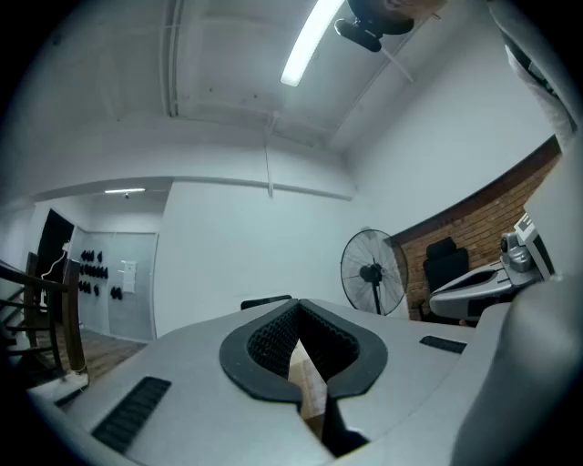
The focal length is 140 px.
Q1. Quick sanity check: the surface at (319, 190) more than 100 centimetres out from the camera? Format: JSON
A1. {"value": true}

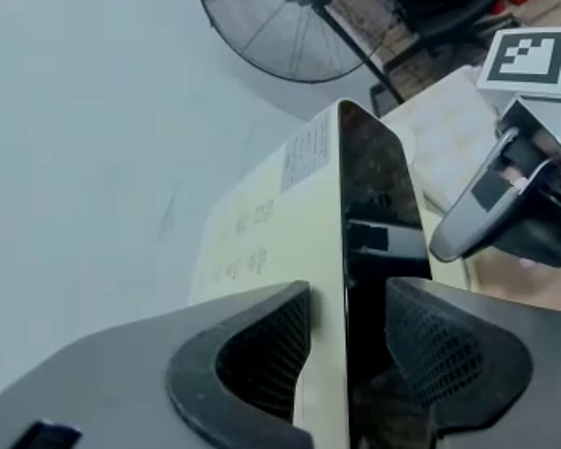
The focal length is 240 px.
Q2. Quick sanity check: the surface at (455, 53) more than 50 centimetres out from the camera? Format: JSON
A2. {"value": true}

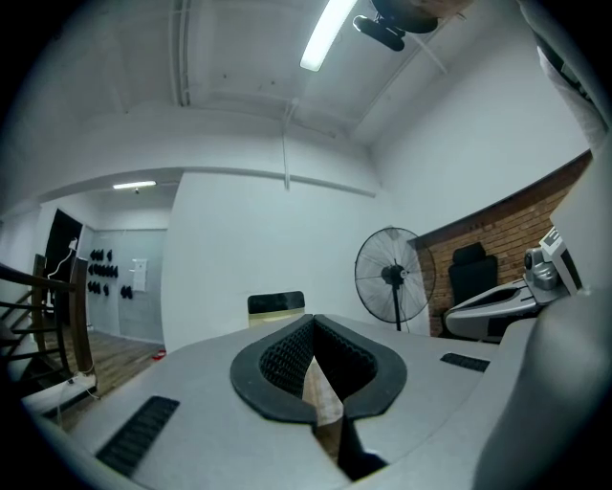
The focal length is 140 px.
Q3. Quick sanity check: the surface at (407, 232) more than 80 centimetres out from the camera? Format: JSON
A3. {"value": true}

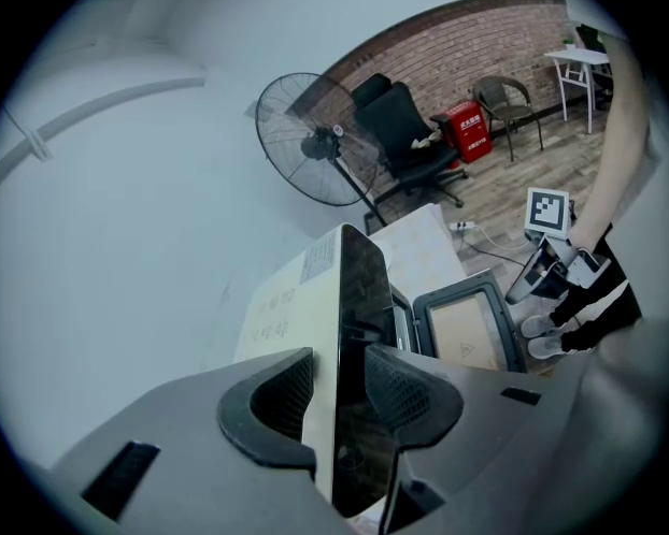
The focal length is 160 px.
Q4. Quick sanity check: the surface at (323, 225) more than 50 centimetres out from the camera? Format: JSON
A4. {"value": true}

